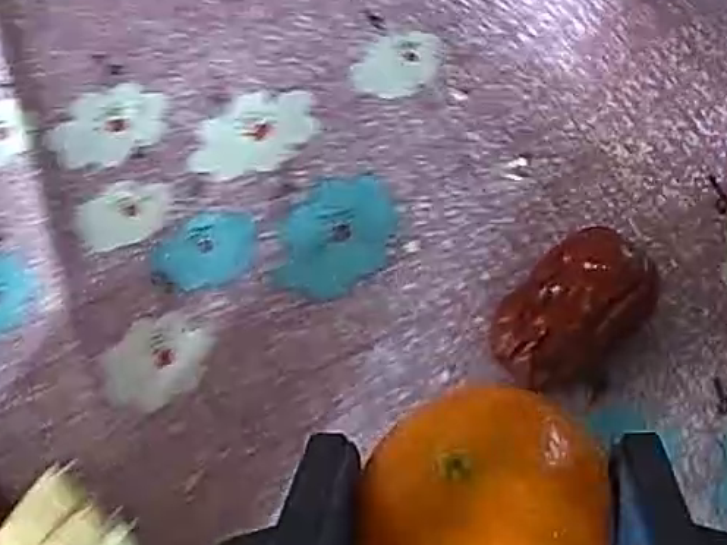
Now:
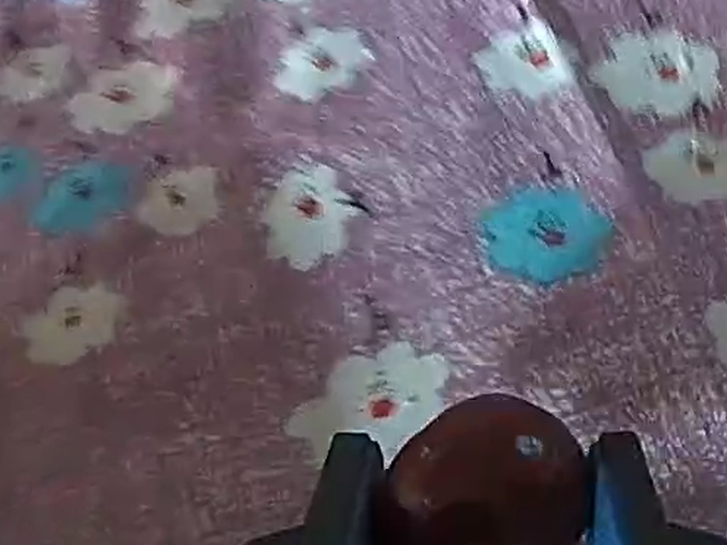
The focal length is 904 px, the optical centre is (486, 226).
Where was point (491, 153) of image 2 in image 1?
out of view
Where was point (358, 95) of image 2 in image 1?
out of view
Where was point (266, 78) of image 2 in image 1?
out of view
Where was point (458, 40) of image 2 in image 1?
out of view
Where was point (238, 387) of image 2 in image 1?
out of view
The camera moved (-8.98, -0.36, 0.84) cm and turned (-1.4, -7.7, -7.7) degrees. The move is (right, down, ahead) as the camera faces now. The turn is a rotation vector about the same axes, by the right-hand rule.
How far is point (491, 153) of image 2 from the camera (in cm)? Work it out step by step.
Same point in image 1: out of view, so can't triangulate
Estimated depth ≈ 17.4 cm
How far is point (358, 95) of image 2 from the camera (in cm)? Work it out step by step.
Same point in image 1: out of view, so can't triangulate
Estimated depth ≈ 18.4 cm
